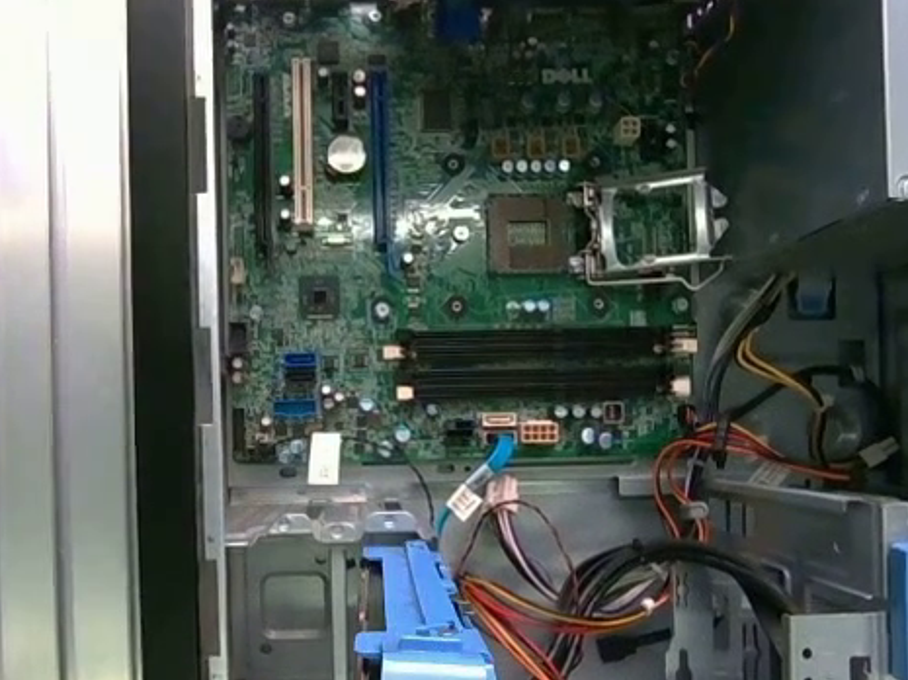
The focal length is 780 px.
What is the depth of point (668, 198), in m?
0.408
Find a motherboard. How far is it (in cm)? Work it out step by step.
Location: (418, 315)
Opposite edges: (456, 37), (461, 461)
Apparent size = sqrt((461 - 456)^2 + (461 - 37)^2) = 424 px
Actual size ≈ 22.4 cm
Distance = focal length * actual size / apparent size = 780 * 22.4 / 424 = 41.2 cm
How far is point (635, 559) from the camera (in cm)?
36.9
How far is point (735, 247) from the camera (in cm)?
37.6
